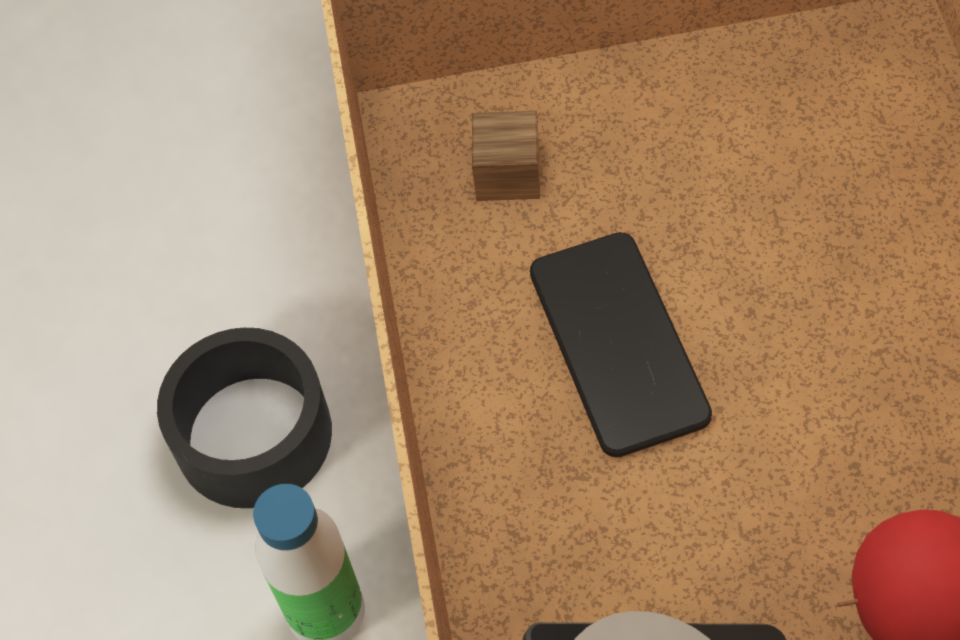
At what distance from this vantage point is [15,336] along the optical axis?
3.447 ft

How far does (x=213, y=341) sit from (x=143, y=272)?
11.0 cm

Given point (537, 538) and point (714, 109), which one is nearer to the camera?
point (537, 538)

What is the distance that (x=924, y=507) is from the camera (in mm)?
951

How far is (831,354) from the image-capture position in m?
1.003

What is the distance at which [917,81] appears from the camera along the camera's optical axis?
1096 mm

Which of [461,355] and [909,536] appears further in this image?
[461,355]

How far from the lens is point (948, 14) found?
3.633 ft

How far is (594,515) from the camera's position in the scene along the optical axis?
96.3 centimetres

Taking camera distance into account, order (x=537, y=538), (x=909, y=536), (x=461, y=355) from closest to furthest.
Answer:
1. (x=909, y=536)
2. (x=537, y=538)
3. (x=461, y=355)

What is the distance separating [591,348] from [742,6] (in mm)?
271

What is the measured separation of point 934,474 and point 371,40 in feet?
1.439

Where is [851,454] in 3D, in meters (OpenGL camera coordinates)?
(0.213, -0.077, -0.970)

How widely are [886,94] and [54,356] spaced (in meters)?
0.554

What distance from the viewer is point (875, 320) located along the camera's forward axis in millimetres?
1012

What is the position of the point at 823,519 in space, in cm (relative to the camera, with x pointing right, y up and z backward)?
(19.4, -11.2, -95.2)

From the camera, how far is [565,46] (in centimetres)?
111.8
